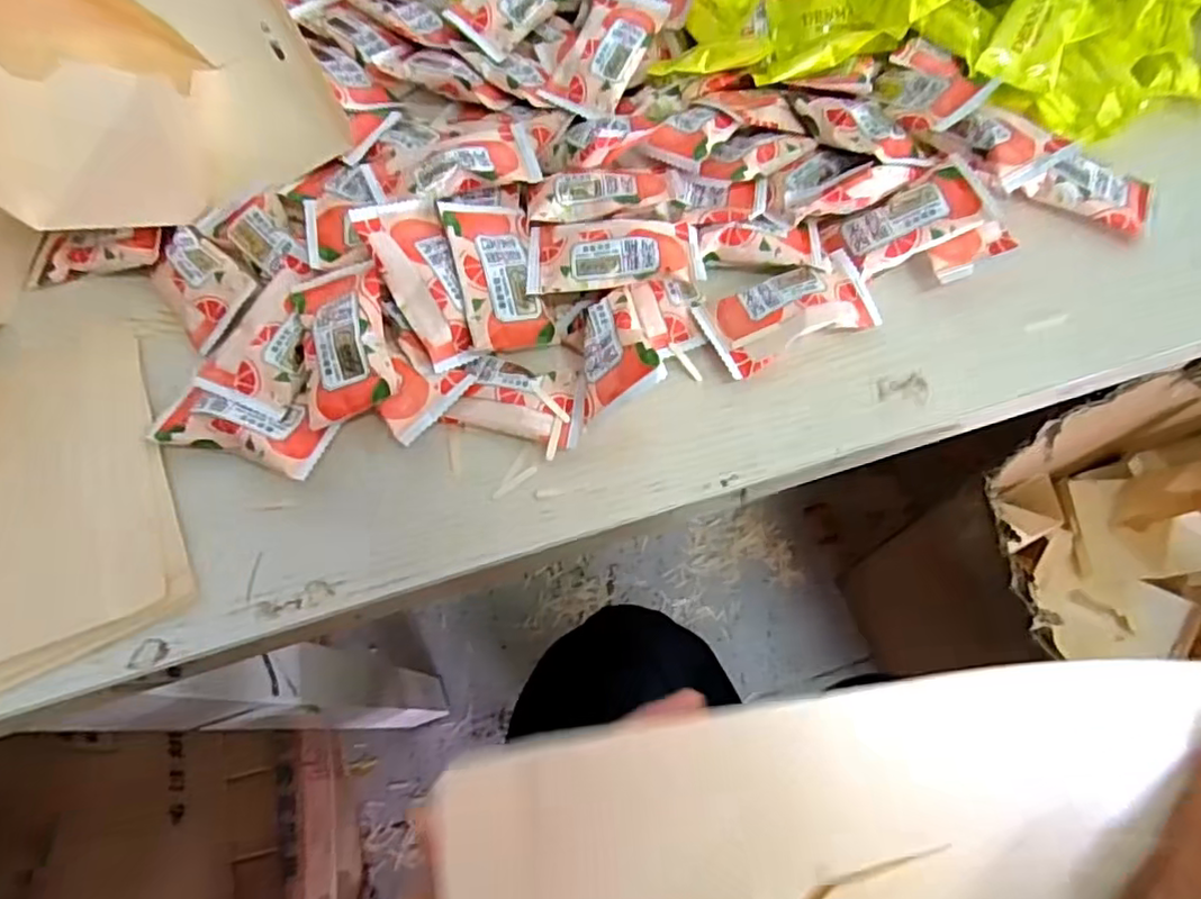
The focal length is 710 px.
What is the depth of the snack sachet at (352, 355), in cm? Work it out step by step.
Endpoints: (331, 271), (358, 416)
Physical size ≈ 6.0 cm
Size in the image = √((358 − 331)² + (416 − 271)²) = 147 px
Distance = focal length × physical size / size in the image = 710 × 6.0 / 147 = 29.0 cm
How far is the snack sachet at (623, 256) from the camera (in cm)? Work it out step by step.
Endpoints: (527, 262), (692, 246)
Physical size ≈ 7.1 cm
Size in the image = √((692 − 527)² + (262 − 246)²) = 166 px
Distance = focal length × physical size / size in the image = 710 × 7.1 / 166 = 30.4 cm
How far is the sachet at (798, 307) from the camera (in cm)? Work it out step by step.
Endpoints: (710, 344), (864, 283)
Physical size ≈ 7.2 cm
Size in the image = √((864 − 710)² + (344 − 283)²) = 166 px
Distance = focal length × physical size / size in the image = 710 × 7.2 / 166 = 30.8 cm
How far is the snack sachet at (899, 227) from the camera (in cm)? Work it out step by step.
Endpoints: (831, 256), (978, 177)
Physical size ≈ 7.4 cm
Size in the image = √((978 − 831)² + (256 − 177)²) = 167 px
Distance = focal length × physical size / size in the image = 710 × 7.4 / 167 = 31.5 cm
